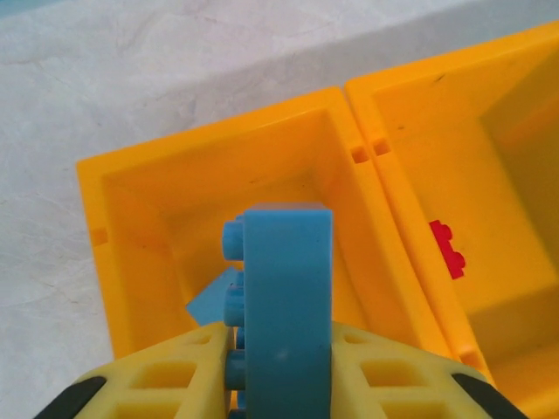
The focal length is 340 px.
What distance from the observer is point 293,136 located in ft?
0.531

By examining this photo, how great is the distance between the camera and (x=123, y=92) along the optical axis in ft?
0.783

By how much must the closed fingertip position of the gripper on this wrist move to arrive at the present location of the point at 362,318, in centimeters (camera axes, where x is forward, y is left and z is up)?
(10.3, -5.0, -2.6)

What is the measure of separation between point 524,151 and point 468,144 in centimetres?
3.2

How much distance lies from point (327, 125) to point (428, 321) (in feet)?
0.296

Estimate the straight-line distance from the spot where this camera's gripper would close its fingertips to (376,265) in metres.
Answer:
0.070

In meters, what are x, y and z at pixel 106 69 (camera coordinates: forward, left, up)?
(0.243, 0.120, 0.101)

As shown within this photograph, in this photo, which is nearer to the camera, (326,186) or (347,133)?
(347,133)

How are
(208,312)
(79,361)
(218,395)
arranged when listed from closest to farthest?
(218,395)
(208,312)
(79,361)

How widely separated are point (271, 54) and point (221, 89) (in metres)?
0.045

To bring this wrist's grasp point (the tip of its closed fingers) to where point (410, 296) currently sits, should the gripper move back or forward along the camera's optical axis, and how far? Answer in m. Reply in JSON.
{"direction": "forward", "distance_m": 0.038}

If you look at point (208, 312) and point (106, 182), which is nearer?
point (106, 182)

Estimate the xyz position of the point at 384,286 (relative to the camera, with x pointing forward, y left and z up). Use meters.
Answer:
(0.146, -0.047, -0.032)

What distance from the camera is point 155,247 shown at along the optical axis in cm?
18.1

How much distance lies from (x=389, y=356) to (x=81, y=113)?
0.248m

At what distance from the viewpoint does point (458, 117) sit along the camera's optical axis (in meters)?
0.208

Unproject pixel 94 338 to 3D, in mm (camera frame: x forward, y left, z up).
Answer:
(202, 107, -76)

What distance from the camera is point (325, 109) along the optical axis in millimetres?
149

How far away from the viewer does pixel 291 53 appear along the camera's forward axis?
0.245 metres

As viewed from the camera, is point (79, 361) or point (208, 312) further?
point (79, 361)

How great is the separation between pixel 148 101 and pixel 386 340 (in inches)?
8.74

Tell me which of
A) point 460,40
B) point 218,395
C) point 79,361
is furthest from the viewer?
point 460,40

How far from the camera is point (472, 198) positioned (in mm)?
217

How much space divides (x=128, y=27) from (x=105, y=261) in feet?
0.652

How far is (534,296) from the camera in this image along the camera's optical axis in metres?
0.203

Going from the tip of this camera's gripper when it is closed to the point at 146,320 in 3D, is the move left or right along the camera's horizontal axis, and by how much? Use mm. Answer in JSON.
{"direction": "left", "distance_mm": 54}

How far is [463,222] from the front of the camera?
0.700 ft
